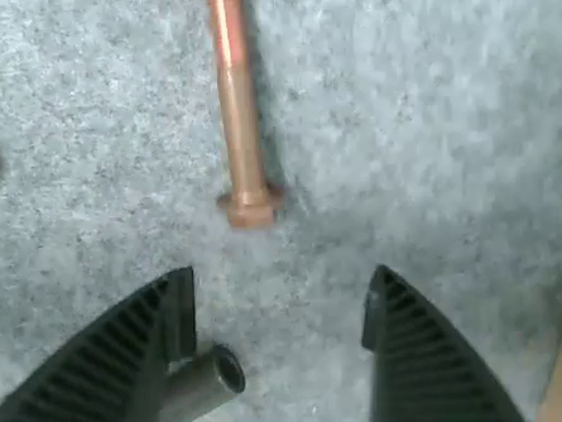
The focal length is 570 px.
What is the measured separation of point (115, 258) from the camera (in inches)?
7.47

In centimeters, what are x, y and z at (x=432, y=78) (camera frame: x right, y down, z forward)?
(4.3, -3.7, 16.4)

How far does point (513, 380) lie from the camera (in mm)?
221

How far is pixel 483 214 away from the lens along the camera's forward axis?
0.610ft

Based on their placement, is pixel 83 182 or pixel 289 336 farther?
pixel 289 336

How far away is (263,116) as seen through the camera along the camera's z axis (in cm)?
16.7

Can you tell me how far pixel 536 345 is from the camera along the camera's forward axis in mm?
213

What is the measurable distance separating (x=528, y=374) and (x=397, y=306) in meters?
0.127

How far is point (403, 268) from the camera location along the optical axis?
19.5cm

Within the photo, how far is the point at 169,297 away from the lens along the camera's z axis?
120mm

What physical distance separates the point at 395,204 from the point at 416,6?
60 millimetres

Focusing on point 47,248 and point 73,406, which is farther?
point 47,248

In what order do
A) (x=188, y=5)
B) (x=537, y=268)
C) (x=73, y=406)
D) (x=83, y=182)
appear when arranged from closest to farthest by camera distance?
(x=73, y=406) < (x=188, y=5) < (x=83, y=182) < (x=537, y=268)

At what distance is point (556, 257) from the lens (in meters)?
0.195

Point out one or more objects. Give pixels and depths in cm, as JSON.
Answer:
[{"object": "loose sleeve", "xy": [203, 383], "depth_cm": 19.9}]

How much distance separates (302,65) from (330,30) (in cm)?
1.2

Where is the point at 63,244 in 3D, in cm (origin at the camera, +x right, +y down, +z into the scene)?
(-7.3, 1.1, 18.7)

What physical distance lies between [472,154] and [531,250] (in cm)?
4.1
